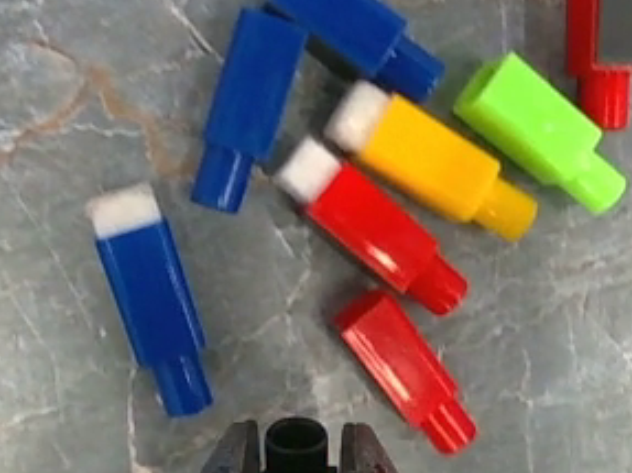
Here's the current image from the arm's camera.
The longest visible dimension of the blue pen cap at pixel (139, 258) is 40 millimeters.
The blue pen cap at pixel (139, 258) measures 12 millimeters across.
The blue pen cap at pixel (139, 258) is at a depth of 145 millimeters.
